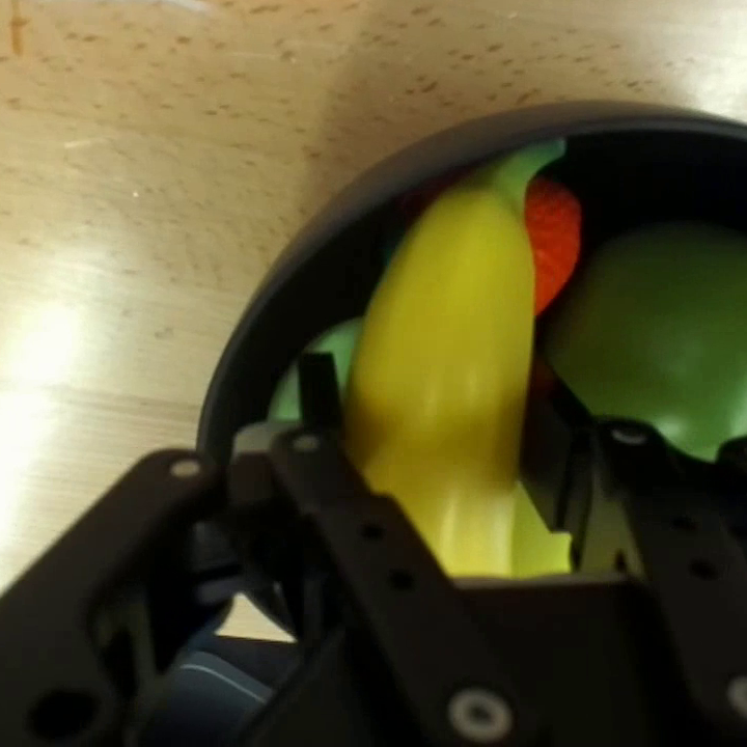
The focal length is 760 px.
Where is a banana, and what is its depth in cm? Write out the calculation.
Location: (449, 341)
Opposite edges: (347, 383), (531, 366)
Span in the image = sqrt((531 - 347)^2 + (383 - 366)^2) = 185 px
Physical span: about 3.7 cm
Depth = focal length * physical span / span in the image = 760 * 3.7 / 185 = 15.2 cm
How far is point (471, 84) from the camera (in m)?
0.183
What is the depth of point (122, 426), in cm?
25.0
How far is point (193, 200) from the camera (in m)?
0.202
